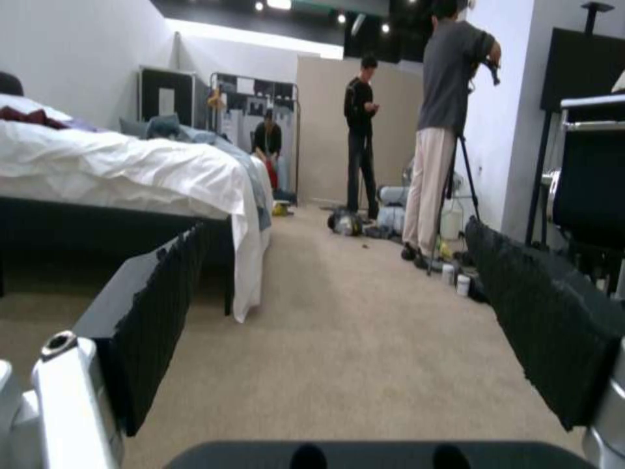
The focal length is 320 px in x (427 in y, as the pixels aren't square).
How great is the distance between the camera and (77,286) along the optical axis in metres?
1.51

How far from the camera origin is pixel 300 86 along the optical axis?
209.64 inches

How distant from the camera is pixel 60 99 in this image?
3158 millimetres

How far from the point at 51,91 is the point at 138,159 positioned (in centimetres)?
256.5

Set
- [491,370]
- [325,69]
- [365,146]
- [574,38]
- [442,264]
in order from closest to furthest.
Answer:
[491,370] → [442,264] → [574,38] → [365,146] → [325,69]

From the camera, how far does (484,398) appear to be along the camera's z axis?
3.700ft

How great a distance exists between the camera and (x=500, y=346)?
4.895ft

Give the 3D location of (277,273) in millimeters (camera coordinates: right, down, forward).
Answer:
(-239, 202, 2079)

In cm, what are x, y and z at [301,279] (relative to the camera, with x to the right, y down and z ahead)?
(-8.3, 22.5, 203.1)

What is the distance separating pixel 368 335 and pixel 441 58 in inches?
69.90

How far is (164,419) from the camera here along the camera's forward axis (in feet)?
2.86

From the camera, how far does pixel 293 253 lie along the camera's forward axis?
8.345 ft

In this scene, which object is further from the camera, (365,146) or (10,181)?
(365,146)

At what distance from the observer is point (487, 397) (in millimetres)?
1137

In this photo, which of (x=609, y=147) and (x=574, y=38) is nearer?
(x=609, y=147)

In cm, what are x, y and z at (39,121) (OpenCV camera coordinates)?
(-142.4, -42.7, 163.3)

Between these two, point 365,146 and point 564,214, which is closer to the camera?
point 564,214

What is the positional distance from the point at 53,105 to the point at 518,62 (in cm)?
473.6

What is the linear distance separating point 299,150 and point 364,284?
3.63m

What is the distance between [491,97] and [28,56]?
4698 mm

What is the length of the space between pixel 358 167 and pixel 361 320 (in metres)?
3.10

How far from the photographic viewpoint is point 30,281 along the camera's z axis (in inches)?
59.27

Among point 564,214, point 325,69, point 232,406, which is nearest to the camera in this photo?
point 232,406
